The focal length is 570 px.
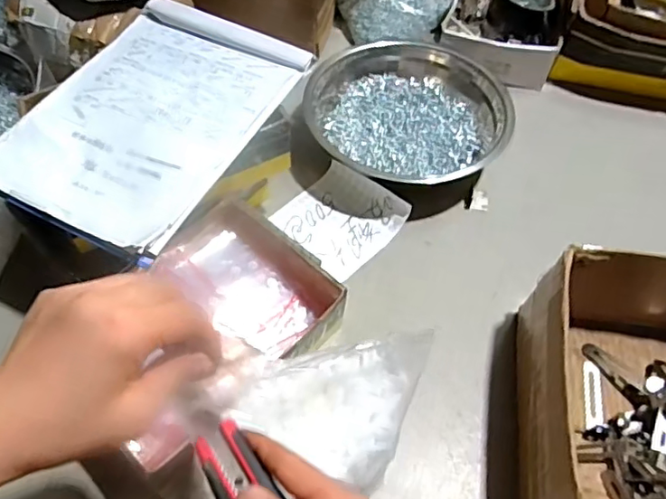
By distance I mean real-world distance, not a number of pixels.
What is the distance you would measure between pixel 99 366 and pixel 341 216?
18.68 inches

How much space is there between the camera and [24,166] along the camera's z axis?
20.29 inches

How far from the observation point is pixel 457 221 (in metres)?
0.71

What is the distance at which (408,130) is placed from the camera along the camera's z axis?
2.530 ft

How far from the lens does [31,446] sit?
0.25m

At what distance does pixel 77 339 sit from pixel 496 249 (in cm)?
53.7

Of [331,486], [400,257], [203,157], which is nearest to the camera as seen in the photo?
[331,486]

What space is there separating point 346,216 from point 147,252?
0.30m

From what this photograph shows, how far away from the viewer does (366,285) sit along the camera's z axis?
25.58 inches

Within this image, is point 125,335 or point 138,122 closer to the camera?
point 125,335

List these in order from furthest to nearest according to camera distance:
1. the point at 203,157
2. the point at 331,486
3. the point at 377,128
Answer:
the point at 377,128, the point at 203,157, the point at 331,486

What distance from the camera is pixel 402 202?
27.02 inches

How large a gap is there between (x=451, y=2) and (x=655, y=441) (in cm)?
63.0

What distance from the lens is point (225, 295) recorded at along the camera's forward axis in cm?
58.1

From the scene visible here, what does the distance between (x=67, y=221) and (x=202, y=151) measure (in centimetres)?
14.0

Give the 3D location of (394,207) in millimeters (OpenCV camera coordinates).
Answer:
(70, -50, 693)

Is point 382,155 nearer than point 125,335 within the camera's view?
No

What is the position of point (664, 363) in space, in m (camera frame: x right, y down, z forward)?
(0.318, 0.111, 0.604)

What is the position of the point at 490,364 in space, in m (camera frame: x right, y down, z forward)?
(0.157, 0.117, 0.611)

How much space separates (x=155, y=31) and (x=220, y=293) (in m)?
0.32

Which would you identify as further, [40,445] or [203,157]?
[203,157]

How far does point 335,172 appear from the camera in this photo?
72.3 centimetres

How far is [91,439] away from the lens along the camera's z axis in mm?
263
